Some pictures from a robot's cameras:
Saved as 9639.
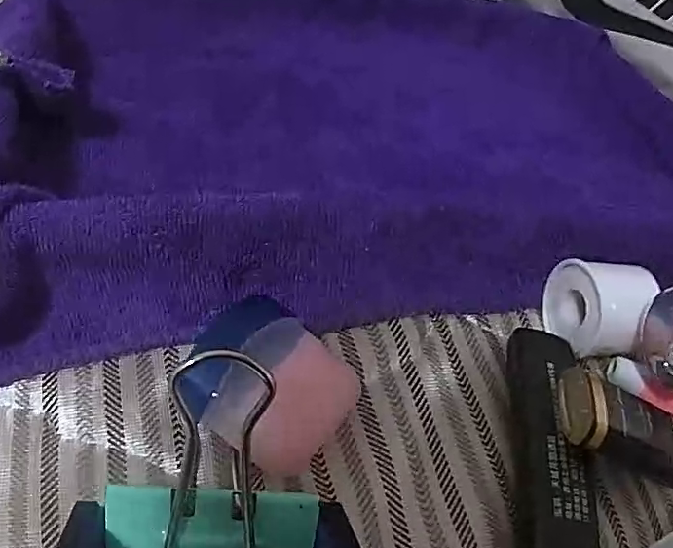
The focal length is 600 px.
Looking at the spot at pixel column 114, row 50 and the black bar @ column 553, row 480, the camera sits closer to the black bar @ column 553, row 480.
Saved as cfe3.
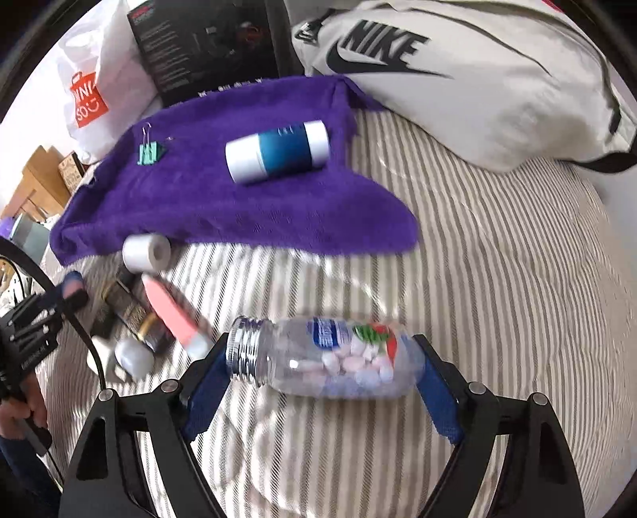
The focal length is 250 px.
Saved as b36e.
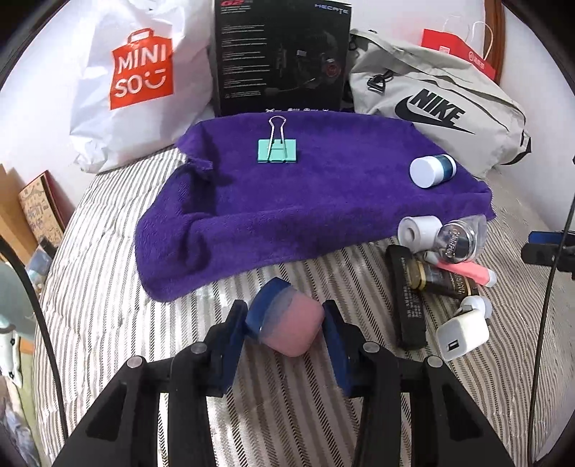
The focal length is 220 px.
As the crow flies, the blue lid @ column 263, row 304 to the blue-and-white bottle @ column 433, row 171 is 22.7 cm.
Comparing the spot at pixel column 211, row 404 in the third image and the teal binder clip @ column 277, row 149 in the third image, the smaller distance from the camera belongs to the spot at pixel column 211, row 404 in the third image.
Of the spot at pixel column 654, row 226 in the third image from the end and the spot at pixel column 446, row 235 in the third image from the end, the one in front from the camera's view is the spot at pixel column 446, row 235 in the third image from the end.
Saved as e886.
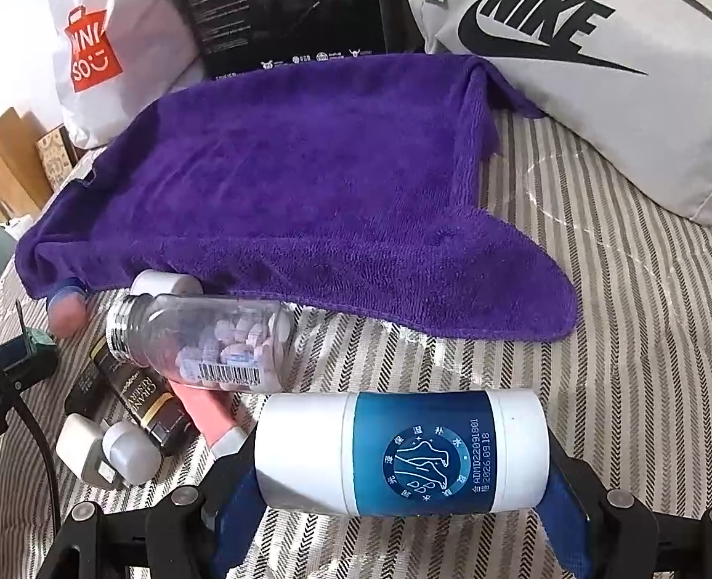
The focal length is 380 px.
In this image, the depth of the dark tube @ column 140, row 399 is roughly 15.4 cm.
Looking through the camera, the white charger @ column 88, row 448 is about 13.0 cm away.
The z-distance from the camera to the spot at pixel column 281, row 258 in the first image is 14.6 cm.
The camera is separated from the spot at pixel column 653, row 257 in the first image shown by 19.2 cm.
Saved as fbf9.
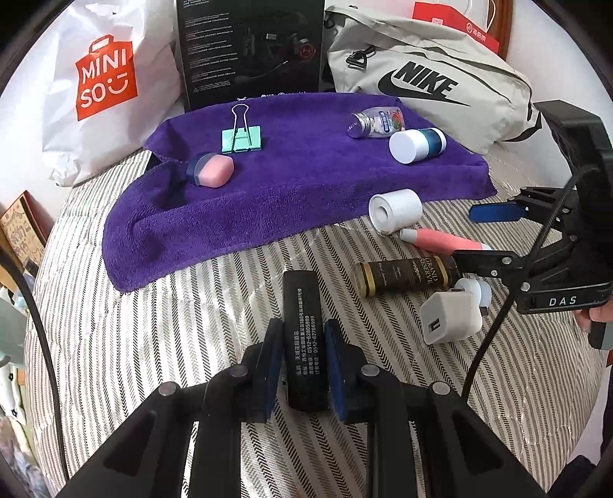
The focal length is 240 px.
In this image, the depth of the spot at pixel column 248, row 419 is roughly 6.2 cm.
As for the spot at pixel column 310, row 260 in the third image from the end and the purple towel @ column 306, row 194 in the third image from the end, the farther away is the purple towel @ column 306, row 194 in the third image from the end.
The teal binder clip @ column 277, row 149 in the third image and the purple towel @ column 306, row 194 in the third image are 7.1 cm apart.
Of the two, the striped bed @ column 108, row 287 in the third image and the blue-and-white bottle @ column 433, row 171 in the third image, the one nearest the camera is the striped bed.
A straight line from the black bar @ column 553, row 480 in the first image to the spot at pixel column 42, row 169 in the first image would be 17.0 cm long.
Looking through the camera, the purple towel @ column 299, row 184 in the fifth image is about 14.0 cm away.
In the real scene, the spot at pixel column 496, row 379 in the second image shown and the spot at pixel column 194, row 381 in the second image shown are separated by 15.4 cm, point to point.
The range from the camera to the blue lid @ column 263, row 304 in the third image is 10.7 cm.
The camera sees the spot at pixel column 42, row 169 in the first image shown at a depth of 16.8 cm.
